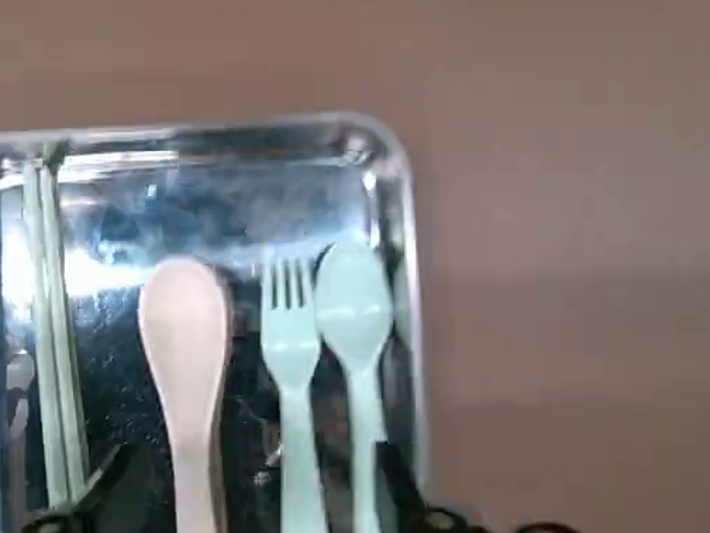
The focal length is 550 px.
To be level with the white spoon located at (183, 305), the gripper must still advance 8.2 cm.
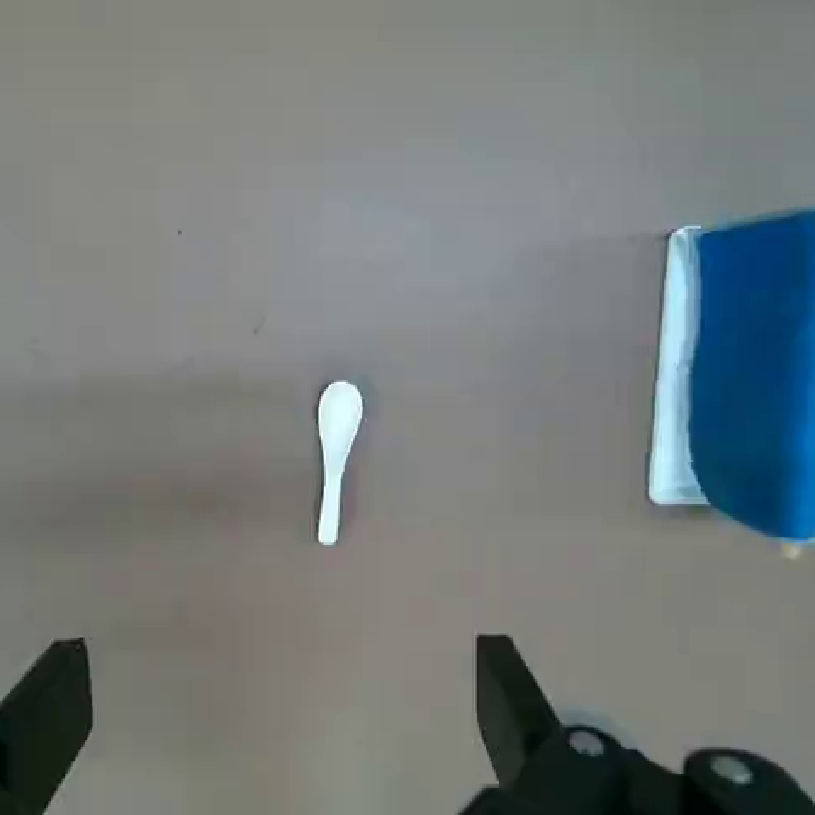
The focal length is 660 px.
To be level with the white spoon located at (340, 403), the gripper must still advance 39.0 cm.
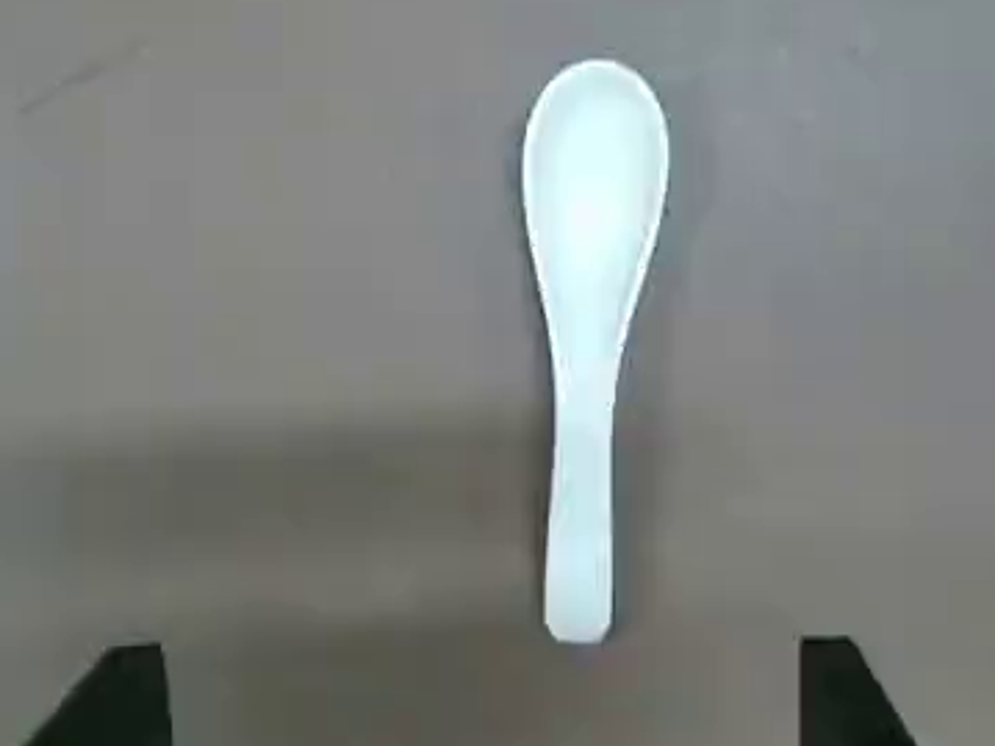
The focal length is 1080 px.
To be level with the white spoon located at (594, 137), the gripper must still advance 11.4 cm.
